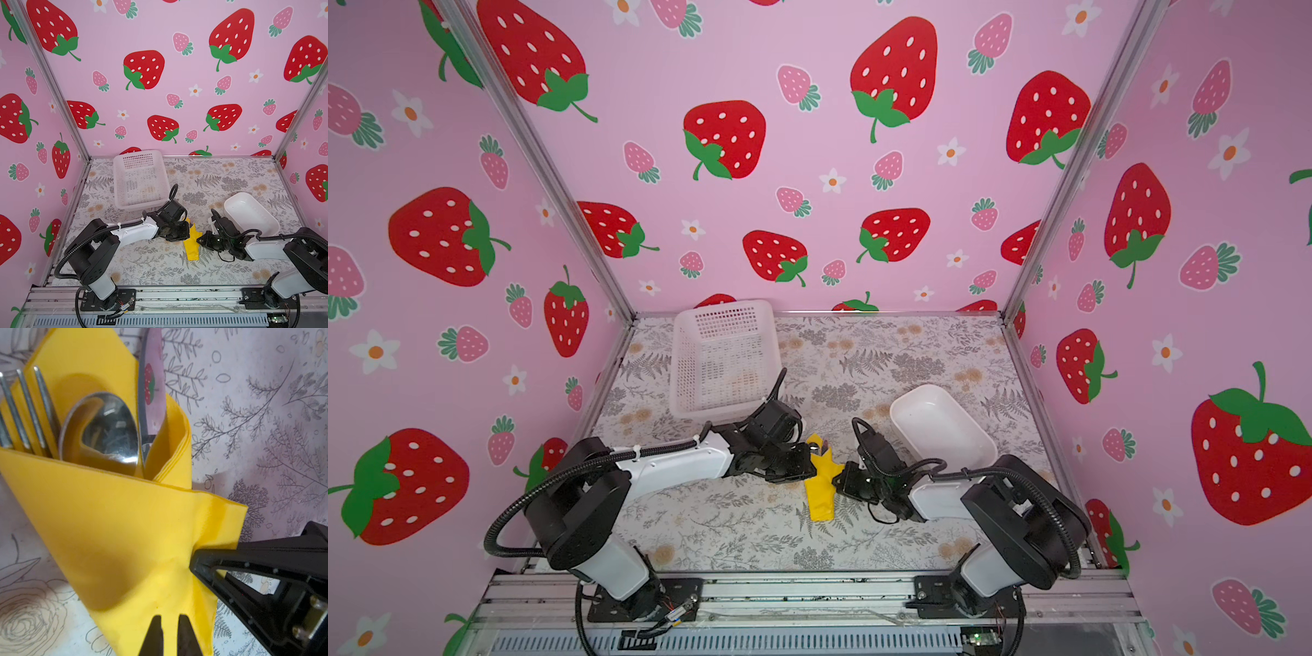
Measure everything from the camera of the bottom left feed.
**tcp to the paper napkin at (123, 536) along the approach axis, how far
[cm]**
2.4 centimeters.

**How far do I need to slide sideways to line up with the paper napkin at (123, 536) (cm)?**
Left 2.1 centimeters.

